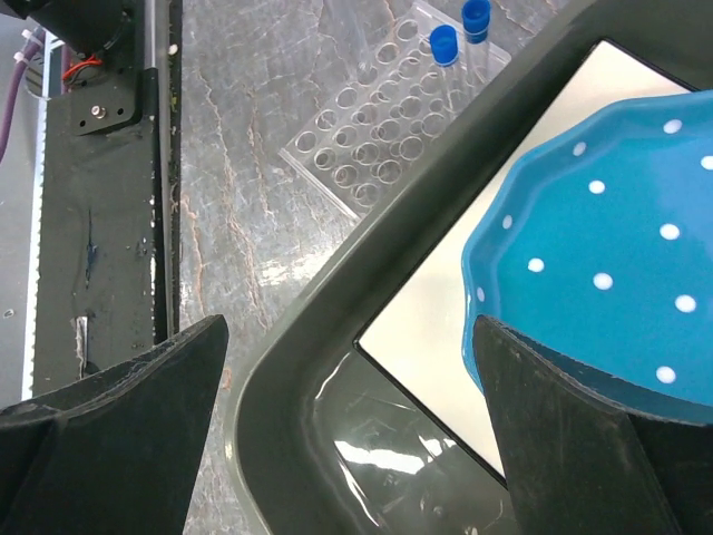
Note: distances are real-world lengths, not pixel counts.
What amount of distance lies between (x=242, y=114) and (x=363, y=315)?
190 millimetres

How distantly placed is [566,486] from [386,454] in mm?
185

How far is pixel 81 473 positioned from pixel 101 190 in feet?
1.147

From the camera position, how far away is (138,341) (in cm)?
32.4

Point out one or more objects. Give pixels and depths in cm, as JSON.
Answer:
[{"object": "white board", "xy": [446, 334], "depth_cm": 22.5}]

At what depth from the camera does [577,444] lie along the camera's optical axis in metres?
0.082

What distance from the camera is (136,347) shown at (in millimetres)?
324

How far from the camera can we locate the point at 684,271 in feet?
0.621

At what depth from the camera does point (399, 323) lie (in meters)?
0.231

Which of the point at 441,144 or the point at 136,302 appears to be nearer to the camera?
the point at 441,144

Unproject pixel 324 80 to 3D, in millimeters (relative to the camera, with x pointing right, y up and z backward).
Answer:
(-22, 139, -322)

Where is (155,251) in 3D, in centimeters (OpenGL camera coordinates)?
(-15.5, 1.3, -33.7)

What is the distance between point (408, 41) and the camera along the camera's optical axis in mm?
307

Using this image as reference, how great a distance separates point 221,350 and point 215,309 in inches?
6.96

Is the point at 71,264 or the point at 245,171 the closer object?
the point at 245,171

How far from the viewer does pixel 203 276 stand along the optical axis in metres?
0.321

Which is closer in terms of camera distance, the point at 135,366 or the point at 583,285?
the point at 135,366

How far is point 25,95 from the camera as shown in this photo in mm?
414
